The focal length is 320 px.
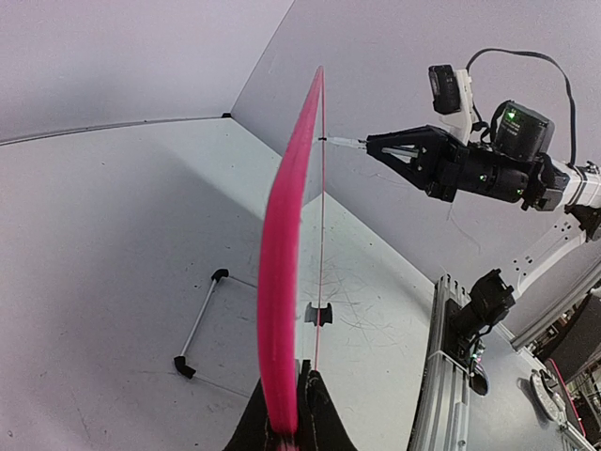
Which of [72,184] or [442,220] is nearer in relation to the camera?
[72,184]

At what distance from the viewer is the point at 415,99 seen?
0.677 metres

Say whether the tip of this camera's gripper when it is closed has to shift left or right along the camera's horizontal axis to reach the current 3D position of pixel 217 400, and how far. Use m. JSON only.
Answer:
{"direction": "left", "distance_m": 0.074}

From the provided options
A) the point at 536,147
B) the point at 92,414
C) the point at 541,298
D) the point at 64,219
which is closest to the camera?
the point at 92,414

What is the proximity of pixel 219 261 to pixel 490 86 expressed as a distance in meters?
0.676

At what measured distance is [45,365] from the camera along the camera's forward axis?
0.204 m

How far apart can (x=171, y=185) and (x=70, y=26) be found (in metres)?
0.320

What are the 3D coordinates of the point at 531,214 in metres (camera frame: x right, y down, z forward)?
(0.571, -0.012, 0.616)

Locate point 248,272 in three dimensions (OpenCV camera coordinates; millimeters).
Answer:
(-62, 75, 442)

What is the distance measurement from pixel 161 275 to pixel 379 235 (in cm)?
58.7

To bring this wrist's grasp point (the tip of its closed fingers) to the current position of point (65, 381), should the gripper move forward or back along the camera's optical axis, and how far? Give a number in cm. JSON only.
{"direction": "forward", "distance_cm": 11.2}

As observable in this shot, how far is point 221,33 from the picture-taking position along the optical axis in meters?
0.632

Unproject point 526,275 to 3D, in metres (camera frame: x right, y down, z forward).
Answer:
(0.432, 0.103, 0.476)

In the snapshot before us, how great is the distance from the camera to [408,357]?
1.561ft

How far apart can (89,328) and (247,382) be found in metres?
0.173

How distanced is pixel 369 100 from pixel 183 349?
26.56 inches

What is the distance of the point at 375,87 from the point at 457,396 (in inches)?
26.86

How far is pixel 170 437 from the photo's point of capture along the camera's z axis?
22.3 cm

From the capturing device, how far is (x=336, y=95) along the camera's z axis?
759 millimetres

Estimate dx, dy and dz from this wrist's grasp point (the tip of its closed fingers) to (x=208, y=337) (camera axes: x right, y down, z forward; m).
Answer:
(-0.093, 0.078, 0.235)

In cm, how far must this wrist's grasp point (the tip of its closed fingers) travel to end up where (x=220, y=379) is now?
24.4

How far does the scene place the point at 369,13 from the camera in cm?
65.7

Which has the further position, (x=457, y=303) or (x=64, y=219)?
(x=457, y=303)

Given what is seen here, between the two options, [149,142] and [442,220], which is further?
[442,220]

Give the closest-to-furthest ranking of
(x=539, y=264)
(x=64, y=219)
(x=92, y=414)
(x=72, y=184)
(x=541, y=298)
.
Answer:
(x=92, y=414), (x=64, y=219), (x=72, y=184), (x=539, y=264), (x=541, y=298)

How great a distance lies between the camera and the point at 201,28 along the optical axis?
57.8cm

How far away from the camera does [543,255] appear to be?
46.4 centimetres
